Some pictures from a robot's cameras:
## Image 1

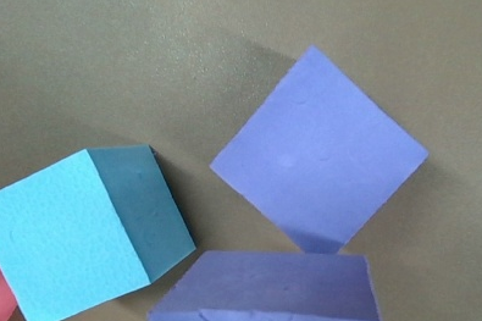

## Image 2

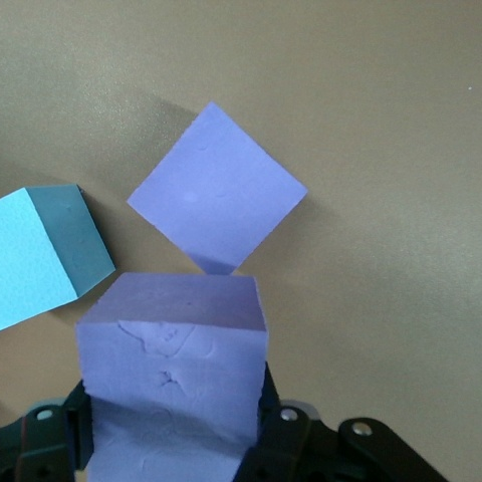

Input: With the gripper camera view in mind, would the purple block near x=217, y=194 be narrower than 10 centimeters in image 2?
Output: yes
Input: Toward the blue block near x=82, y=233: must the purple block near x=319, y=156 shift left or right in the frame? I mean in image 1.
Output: left
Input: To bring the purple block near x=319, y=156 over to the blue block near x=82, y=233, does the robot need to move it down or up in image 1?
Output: down
